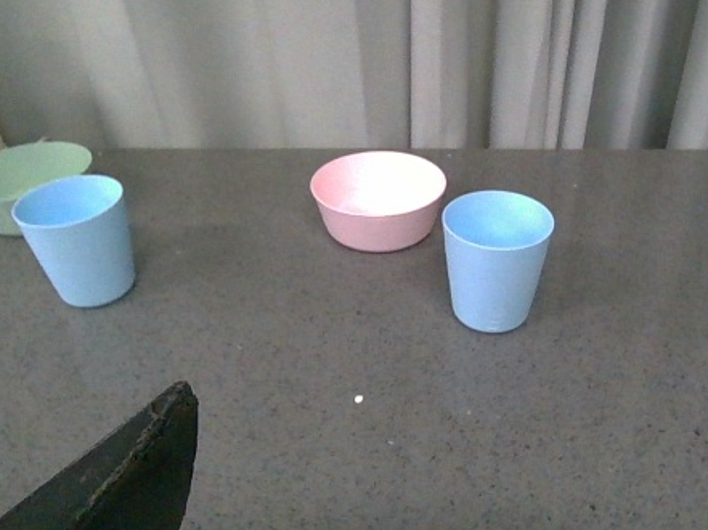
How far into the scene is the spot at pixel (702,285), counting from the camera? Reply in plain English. The depth is 19.6 in.
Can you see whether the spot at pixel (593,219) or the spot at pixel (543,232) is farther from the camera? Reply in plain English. I'd go with the spot at pixel (593,219).
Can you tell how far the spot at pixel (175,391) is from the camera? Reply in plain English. The depth is 3.8 in.
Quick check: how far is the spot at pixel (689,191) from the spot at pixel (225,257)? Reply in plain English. 18.4 in
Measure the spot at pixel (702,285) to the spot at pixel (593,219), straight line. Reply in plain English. Straight line: 5.0 in.
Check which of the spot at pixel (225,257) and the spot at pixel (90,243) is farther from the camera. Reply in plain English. I think the spot at pixel (225,257).
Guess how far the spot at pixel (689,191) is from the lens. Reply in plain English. 24.9 in or so.
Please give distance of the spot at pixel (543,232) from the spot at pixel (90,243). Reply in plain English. Estimated: 12.9 in.
